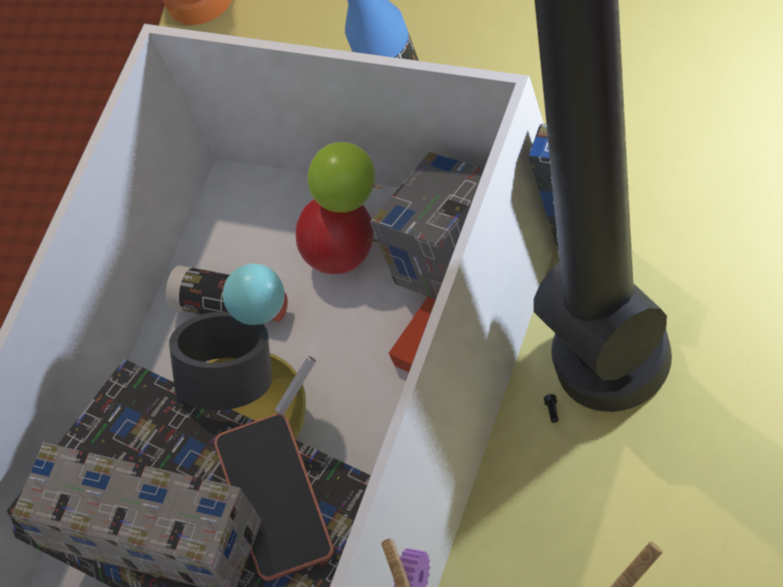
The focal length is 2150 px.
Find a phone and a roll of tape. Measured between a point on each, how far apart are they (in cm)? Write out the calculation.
Phone: at (275, 495), depth ≈ 190.4 cm
Roll of tape: at (219, 377), depth ≈ 195.1 cm
Gap in the image plane ≈ 11.6 cm
Depth gap = 195.1 - 190.4 = 4.7 cm
Distance = √(gap in the image plane² + depth gap²) = √(11.6² + 4.7²) = 12.5 cm
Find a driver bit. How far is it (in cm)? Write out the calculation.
Pixel: (295, 385)
Edge pixels: (278, 413), (312, 358)
Apparent size = √((312 - 278)² + (413 - 358)²) = 65 px
Actual size ≈ 6.0 cm
Depth = focal length × actual size / apparent size = 2150 × 6.0 / 65 = 198.5 cm
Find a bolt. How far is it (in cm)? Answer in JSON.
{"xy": [551, 407], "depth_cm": 201.9}
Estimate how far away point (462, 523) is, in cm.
198.8
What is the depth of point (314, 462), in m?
1.96
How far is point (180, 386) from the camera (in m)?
1.98
